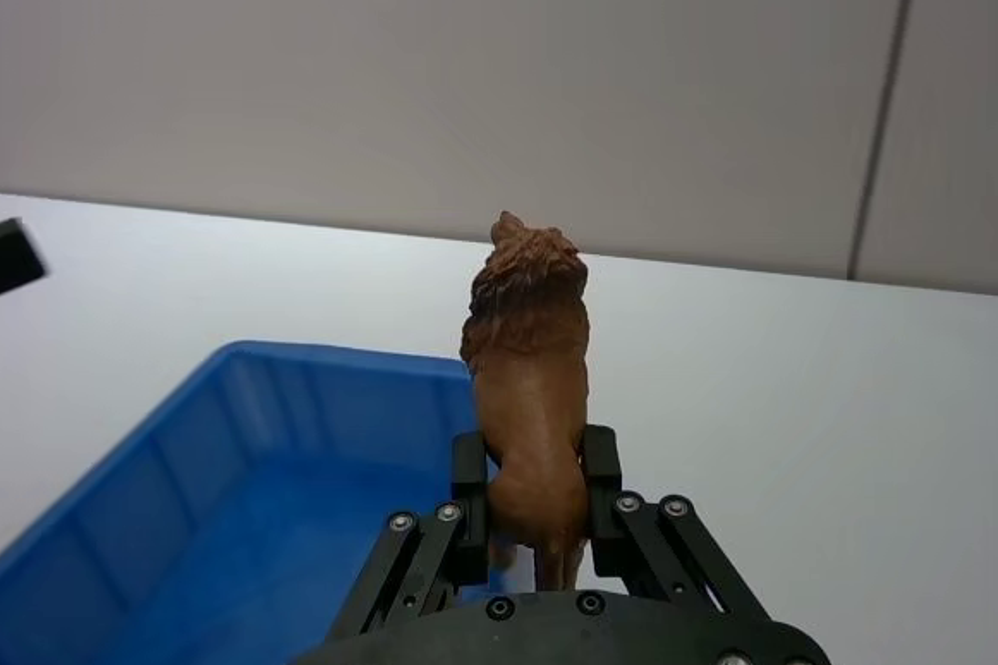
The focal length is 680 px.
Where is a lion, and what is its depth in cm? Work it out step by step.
Pixel: (531, 366)
Endpoints: (474, 400), (586, 400)
Span in the image = 586 - 474 = 112 px
Real span ~ 2.8 cm
Depth = focal length * real span / span in the image = 680 * 2.8 / 112 = 17.0 cm
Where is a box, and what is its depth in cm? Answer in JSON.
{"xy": [172, 485], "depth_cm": 32.1}
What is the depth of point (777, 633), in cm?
10.3
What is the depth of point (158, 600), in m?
0.31
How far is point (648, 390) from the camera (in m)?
0.41
